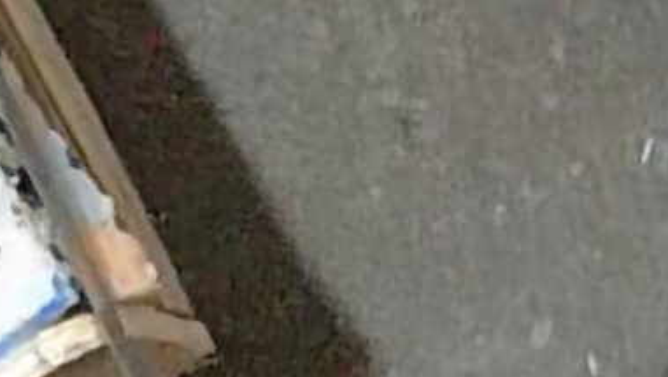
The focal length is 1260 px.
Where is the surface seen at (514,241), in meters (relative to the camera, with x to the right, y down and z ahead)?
(0.080, 0.023, 0.552)

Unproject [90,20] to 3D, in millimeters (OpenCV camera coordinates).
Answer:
(-109, -75, 576)

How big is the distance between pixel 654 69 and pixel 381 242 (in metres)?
0.144

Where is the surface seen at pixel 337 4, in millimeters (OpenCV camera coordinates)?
(2, -84, 575)

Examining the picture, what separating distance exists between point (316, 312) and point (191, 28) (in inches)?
5.57

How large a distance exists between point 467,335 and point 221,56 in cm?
16.8

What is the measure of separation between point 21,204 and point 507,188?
0.323 meters

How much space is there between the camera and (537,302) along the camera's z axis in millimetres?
548

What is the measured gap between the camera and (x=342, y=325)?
1.837 feet

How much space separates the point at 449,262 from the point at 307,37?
12.1cm

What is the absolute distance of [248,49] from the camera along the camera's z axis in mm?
577

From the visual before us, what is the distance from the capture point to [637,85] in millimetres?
550

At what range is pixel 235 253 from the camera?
22.38 inches

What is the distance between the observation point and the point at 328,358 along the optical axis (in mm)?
559

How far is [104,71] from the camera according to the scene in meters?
0.572

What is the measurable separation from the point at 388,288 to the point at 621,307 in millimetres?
103

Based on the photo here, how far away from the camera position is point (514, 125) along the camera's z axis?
557 mm

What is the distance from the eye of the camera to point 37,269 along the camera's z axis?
26.2 centimetres
